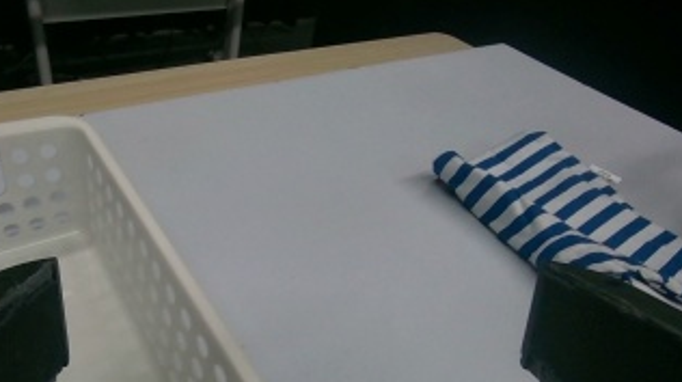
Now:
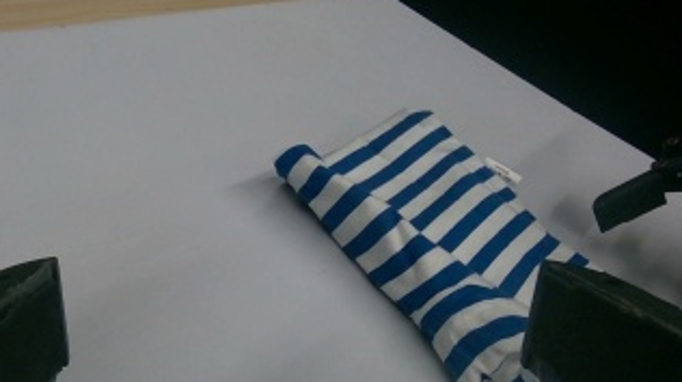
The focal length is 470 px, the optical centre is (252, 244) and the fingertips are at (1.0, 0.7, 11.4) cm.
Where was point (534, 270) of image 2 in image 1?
[630, 238]
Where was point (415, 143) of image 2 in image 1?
[532, 154]
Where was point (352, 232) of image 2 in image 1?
[487, 205]
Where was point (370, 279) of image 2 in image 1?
[499, 237]
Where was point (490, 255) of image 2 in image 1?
[594, 225]
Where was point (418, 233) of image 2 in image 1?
[533, 204]
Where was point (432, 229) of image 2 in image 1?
[547, 207]
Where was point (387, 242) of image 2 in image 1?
[512, 209]
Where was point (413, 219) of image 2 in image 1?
[531, 202]
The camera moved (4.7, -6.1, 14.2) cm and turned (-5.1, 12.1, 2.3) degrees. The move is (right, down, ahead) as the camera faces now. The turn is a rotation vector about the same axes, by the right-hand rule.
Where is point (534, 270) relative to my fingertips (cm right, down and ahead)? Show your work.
Match in image 1: (630, 238)
Lens distortion: small
Corrected for the turn = (630, 238) rotated by (5.1, -12.1, -2.3) degrees = (489, 188)
Disparity in y = 188 − 270 = -82 px
Pixels from centre = 188 − 244 = -56 px
Depth = (focal length × move down − pixels from centre × move ahead) / disparity = (470 × (-6.1) − (-56) × 14.2) / (-82) = (-2867 − (-795.2)) / (-82) = -2071.8 / (-82) = 25.3 cm
Right of the camera = (x − centre x) × depth / focal length = (534 − 252) × 25.3 / 470 = 15.2 cm
Down from the camera = (y − centre y) × depth / focal length = (270 − 244) × 25.3 / 470 = 1.4 cm
Offset = (right, down, depth) − fingertips = (15.2, 1.4, 25.3) − (1.0, 0.7, 11.4) = (14.2, 0.7, 13.9) cm
Would closing now pinch that exact spot? no
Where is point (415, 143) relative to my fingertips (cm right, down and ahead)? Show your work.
Match in image 1: (532, 154)
Lens distortion: small, but there's too little parallax to triangulate reliably
Depth ≈ 29.6 cm
Right of the camera = (x − centre x) × depth / focal length = (415 − 252) × 29.6 / 470 = 10.3 cm
Down from the camera = (y − centre y) × depth / focal length = (143 − 244) × 29.6 / 470 = -6.4 cm
Offset = (right, down, depth) − fingertips = (10.3, -6.4, 29.6) − (1.0, 0.7, 11.4) = (9.3, -7.1, 18.2) cm
Would closing now pinch that exact spot? no
